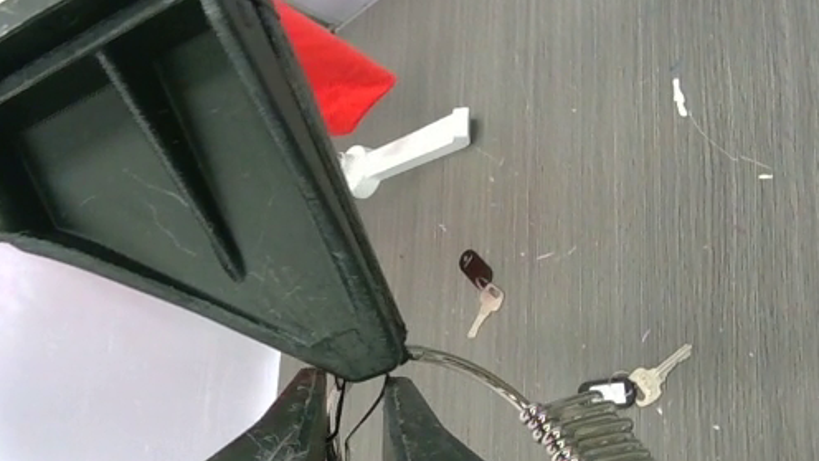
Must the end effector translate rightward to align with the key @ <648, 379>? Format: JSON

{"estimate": true}

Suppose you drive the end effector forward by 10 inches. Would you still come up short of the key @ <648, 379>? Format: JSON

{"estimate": false}

